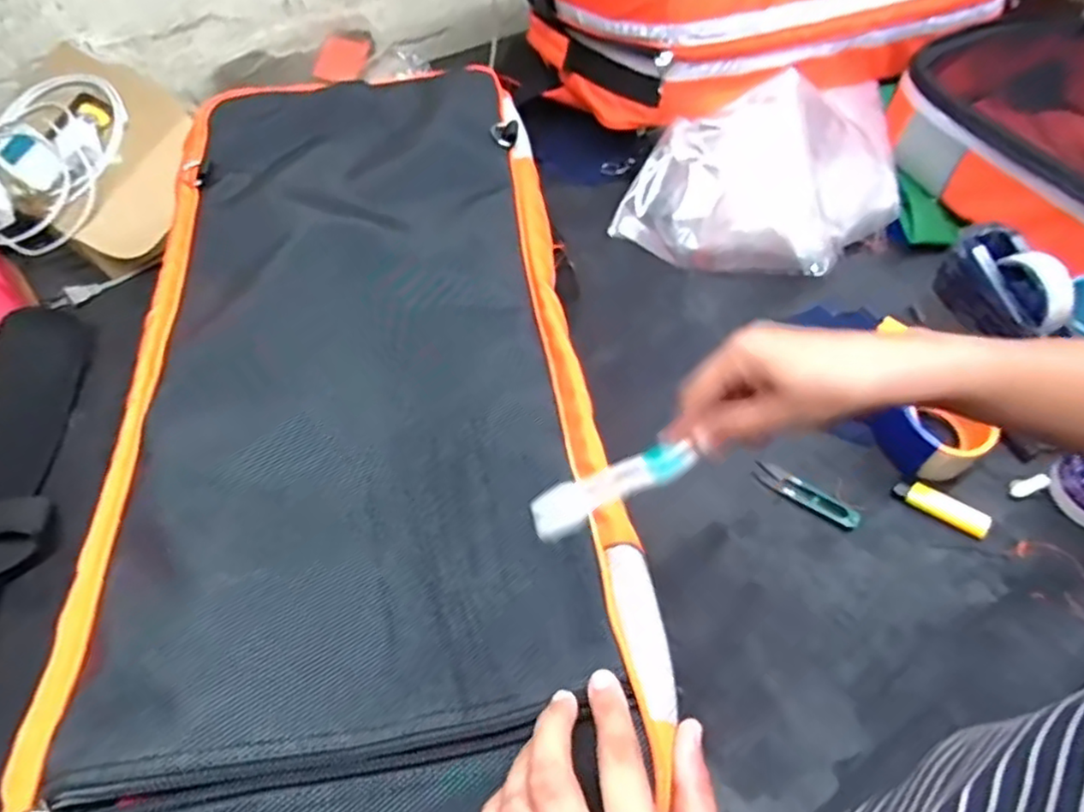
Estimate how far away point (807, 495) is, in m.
0.594
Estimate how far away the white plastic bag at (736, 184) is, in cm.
76.9
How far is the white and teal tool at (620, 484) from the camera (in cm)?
38.2
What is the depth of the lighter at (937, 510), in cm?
58.3
